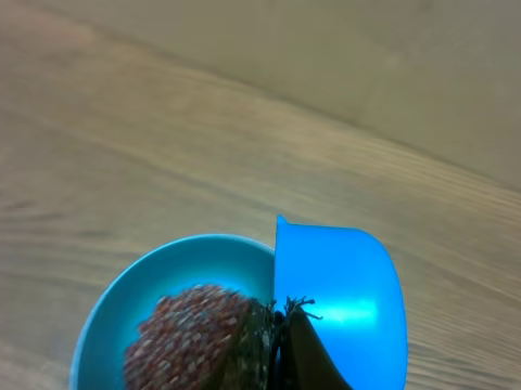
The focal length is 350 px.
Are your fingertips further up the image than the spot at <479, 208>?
no

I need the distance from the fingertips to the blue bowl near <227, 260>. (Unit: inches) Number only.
8.0

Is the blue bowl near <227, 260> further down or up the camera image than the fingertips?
up

